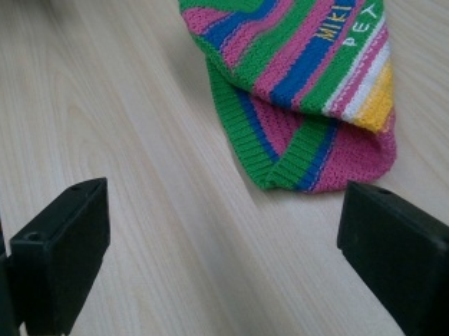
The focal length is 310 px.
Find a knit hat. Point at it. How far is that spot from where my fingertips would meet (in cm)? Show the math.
Where the fingertips would meet: pixel (217, 190), depth ≈ 11.2 cm
Knit hat: pixel (297, 52), depth ≈ 20.9 cm
Forward = object depth - fingertip depth = 20.9 - 11.2 = 9.7 cm
Right of the fingertips ≈ 6.2 cm
Down from the fingertips ≈ -8.7 cm
Total distance = √(forward² + right² + down²) = √(9.7² + 6.2² + (-8.7)²) = 14.4 cm
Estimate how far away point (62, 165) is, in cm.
21.8
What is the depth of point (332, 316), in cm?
15.2
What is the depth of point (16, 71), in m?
0.273
